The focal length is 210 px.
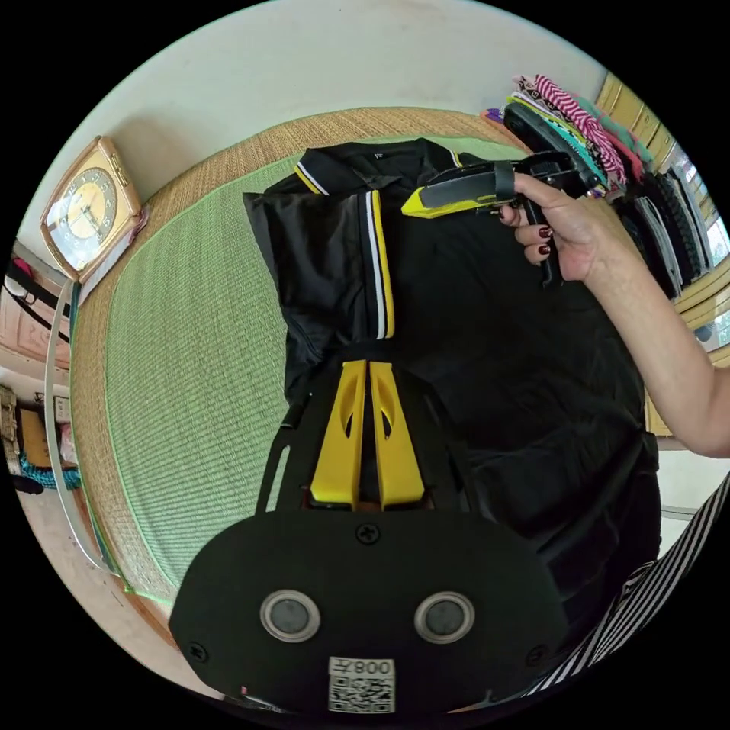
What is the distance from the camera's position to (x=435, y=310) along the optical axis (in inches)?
8.07

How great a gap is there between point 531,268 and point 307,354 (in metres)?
0.30

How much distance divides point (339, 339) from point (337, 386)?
0.315 feet

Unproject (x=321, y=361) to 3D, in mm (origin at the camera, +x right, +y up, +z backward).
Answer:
(-39, 4, -189)

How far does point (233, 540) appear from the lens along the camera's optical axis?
4.0 centimetres

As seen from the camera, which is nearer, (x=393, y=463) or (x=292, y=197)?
(x=393, y=463)

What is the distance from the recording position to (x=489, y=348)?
0.19 m

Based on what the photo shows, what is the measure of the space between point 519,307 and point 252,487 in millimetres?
343

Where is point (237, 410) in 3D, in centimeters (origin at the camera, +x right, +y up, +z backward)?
(-12.5, -4.4, -18.6)

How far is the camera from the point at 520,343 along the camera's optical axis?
194 mm

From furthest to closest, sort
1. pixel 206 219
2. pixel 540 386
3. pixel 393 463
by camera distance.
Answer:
pixel 206 219 → pixel 540 386 → pixel 393 463

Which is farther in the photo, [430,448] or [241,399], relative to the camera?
[241,399]

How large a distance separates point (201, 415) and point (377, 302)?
8.46 inches

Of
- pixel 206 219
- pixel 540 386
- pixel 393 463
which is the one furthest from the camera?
pixel 206 219

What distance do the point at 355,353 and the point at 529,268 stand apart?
0.26m

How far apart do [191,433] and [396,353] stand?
23.3cm

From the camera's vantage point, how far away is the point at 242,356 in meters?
0.20

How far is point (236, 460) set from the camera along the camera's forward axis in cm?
17.6

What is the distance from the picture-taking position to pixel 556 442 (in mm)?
161

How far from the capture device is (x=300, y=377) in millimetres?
189

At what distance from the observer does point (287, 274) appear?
0.635 feet

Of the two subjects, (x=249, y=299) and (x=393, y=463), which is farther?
(x=249, y=299)

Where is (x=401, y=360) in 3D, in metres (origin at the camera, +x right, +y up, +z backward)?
(0.033, 0.004, -0.194)
